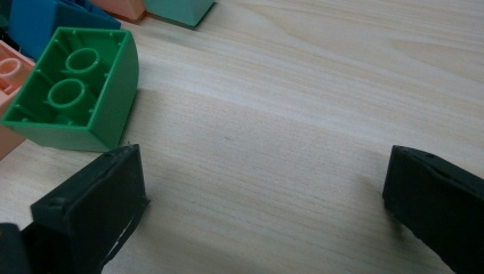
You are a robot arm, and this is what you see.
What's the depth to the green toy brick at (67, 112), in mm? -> 91 millimetres
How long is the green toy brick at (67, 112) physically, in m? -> 0.051 metres
